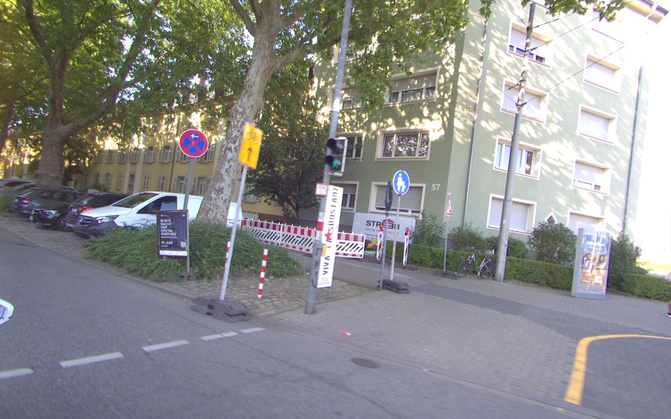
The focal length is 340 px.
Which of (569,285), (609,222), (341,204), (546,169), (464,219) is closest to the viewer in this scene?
(341,204)

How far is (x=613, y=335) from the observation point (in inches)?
274

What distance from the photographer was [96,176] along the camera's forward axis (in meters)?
44.5

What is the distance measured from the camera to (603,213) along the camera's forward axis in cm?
2020

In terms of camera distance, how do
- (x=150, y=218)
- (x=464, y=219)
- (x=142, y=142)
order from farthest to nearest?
(x=142, y=142) → (x=464, y=219) → (x=150, y=218)

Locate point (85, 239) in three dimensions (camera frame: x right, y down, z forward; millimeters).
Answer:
(-7016, 549, 9634)

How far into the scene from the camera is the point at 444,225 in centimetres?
1448

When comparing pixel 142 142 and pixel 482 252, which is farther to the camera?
pixel 142 142

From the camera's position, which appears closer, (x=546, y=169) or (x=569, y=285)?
(x=569, y=285)

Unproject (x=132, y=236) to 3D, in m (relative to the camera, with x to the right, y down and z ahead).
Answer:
(-4.95, 0.41, 8.37)

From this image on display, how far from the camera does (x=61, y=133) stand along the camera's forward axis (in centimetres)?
1781

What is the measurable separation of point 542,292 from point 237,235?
10479 mm

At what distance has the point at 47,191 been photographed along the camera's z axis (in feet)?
48.5

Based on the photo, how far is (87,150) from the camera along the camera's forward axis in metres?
47.1

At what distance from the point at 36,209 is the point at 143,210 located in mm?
6121

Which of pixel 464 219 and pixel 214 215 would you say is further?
pixel 464 219

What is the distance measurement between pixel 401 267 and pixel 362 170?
7.61 m

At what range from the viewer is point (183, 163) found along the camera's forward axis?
105 feet

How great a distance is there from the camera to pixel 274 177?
16934mm

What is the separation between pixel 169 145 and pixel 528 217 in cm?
3161

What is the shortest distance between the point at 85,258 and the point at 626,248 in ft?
73.1

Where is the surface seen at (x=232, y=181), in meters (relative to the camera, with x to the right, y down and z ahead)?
(-2.93, -1.02, 9.69)

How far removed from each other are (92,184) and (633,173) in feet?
157
